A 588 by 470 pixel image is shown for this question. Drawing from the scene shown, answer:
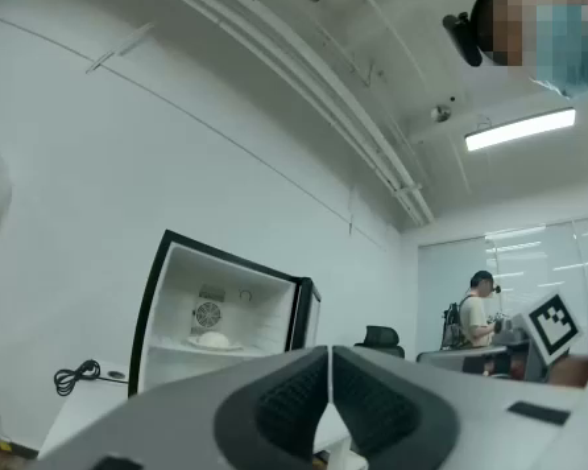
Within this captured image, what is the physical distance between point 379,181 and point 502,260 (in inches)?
78.61

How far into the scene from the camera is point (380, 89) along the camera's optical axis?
5.622 ft

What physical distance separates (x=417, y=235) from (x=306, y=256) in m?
2.024

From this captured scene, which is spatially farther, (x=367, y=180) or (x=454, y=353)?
(x=367, y=180)

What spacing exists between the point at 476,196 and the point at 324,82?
2498 millimetres

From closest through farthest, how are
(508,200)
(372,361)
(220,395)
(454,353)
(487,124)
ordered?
(220,395)
(372,361)
(454,353)
(487,124)
(508,200)

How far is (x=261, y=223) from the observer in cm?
138.3

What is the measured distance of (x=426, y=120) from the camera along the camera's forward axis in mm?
1807

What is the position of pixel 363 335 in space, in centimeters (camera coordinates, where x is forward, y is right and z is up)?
(181.5, 68.9, -104.9)

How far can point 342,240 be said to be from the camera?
189.1cm

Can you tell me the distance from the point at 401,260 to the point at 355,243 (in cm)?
117.2

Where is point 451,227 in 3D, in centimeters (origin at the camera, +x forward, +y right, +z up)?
(224.0, 217.3, 13.4)

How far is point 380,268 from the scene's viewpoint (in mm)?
2250

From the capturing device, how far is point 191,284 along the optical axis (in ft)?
2.069

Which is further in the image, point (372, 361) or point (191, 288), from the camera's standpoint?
point (191, 288)

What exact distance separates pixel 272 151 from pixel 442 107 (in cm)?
151.6

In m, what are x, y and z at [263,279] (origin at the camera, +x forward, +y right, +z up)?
(0.613, -0.098, -0.136)

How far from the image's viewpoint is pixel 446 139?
190.8cm

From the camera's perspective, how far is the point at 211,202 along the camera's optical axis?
1.195 m

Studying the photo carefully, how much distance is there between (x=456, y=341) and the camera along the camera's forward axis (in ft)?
4.017

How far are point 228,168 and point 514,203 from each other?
3.251 meters

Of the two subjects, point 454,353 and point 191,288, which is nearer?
point 454,353

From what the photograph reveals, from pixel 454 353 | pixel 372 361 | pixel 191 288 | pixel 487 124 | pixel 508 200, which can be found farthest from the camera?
pixel 508 200
